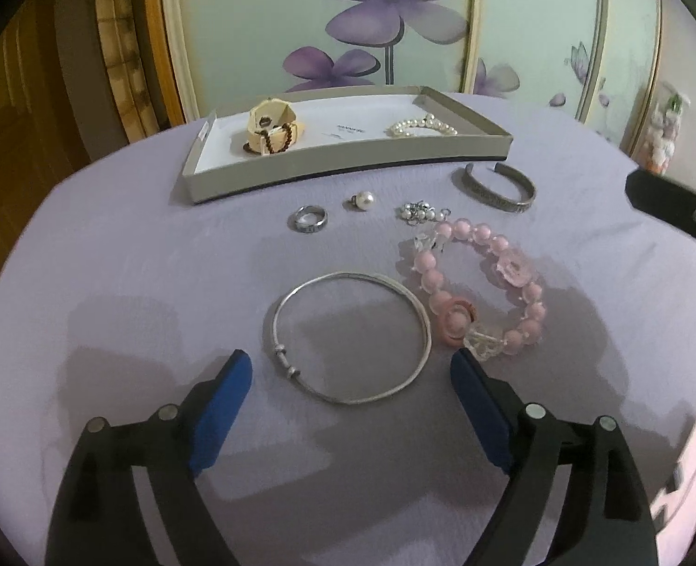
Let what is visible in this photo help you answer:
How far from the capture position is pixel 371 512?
0.265 ft

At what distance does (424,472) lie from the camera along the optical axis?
0.295 feet

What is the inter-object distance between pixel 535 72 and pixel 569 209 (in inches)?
40.95

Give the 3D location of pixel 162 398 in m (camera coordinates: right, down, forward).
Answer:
(-0.087, 0.054, 0.106)

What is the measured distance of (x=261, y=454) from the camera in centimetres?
9.5

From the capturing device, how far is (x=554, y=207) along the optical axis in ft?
0.638

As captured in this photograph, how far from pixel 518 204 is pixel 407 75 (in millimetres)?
719

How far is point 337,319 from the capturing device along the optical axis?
0.134 meters

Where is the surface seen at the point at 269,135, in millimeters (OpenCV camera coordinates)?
(-69, -127, 218)

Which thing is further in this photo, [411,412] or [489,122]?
[489,122]

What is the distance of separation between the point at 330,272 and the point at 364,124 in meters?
0.217

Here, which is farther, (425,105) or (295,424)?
(425,105)

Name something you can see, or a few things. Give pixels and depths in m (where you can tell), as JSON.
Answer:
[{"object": "lilac tabletop", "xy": [120, 265], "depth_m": 0.159}, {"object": "shallow box", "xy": [344, 155], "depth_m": 0.200}, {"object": "pink bead bracelet", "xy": [481, 286]}, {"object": "thin silver bangle", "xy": [353, 337]}]

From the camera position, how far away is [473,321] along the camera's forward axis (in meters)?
0.124

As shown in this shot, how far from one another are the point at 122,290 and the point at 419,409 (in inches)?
7.37

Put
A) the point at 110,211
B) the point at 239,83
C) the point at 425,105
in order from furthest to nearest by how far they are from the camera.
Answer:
1. the point at 239,83
2. the point at 425,105
3. the point at 110,211

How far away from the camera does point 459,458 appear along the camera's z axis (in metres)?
0.092

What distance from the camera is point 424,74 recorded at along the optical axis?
0.658 m
